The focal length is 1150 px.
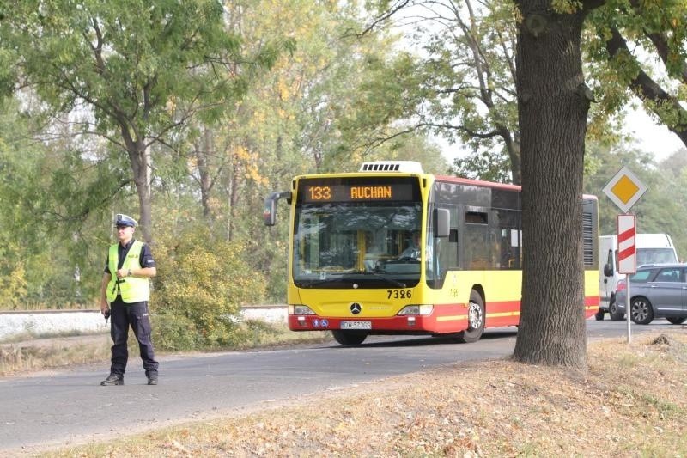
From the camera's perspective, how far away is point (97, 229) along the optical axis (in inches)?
1232

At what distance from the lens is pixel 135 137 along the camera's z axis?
28.0 metres

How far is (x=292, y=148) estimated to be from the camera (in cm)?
5059

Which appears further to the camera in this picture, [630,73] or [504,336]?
[504,336]

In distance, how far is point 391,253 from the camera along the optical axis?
1980cm

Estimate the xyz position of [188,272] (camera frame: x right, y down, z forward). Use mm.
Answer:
(-3026, 855, 22391)

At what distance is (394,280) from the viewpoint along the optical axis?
1969 centimetres

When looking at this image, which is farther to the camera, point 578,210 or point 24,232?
point 24,232

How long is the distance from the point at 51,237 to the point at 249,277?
9.42m

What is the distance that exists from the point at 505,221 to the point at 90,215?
12373mm

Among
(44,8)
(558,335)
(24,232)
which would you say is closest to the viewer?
(558,335)

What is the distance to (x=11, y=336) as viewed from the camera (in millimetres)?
30094

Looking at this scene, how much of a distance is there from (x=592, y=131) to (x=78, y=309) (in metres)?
19.9

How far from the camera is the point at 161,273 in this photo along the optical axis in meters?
22.4

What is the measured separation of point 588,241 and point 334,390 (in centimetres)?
1542

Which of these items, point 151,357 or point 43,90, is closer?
point 151,357

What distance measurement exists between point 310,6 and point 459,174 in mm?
12327

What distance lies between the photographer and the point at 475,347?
20250mm

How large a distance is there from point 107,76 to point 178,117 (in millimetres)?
7527

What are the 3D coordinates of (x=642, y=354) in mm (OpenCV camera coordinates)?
(4595, 1925, 17609)

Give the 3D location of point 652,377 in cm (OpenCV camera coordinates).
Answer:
(410, 198, 1525)

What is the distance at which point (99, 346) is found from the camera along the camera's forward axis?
22328 millimetres

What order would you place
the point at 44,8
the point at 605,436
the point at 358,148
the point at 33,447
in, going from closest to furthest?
the point at 33,447 → the point at 605,436 → the point at 44,8 → the point at 358,148
